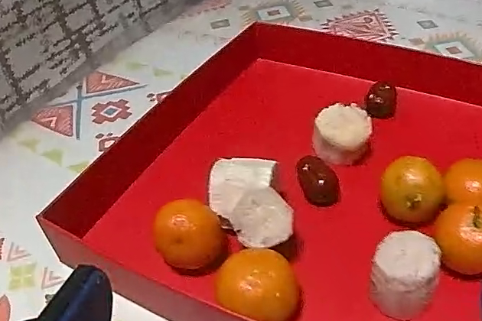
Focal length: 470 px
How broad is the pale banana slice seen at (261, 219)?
27mm
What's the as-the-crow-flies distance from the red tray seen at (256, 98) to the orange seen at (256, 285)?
178mm
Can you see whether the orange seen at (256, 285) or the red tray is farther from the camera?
the red tray
